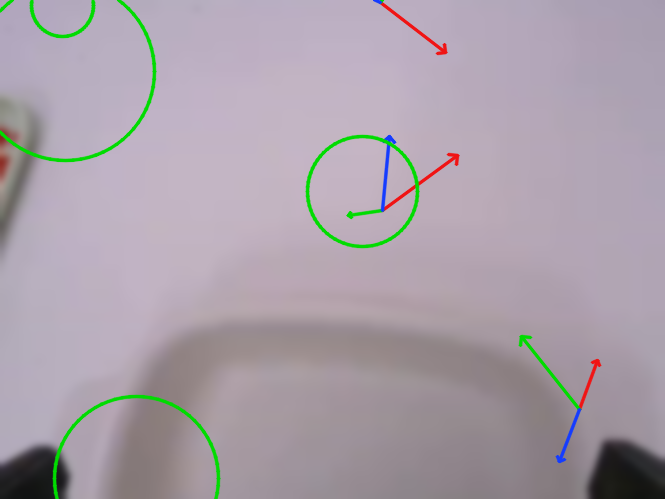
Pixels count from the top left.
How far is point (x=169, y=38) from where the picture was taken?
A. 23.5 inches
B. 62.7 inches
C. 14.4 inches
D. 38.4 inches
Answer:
C
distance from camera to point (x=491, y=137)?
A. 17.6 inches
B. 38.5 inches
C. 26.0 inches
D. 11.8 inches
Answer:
D
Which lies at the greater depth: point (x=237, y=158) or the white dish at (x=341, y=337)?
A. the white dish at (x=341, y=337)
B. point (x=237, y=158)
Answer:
B
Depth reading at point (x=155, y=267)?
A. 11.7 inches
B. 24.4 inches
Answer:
A
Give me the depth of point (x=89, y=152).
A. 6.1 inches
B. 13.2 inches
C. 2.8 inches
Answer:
B
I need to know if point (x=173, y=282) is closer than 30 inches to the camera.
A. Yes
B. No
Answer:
A
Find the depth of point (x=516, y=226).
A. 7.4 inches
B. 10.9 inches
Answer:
B
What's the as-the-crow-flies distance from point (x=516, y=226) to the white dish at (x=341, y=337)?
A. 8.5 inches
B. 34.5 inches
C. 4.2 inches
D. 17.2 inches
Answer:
C
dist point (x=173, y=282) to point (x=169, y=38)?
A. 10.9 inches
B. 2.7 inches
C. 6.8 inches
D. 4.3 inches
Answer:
C
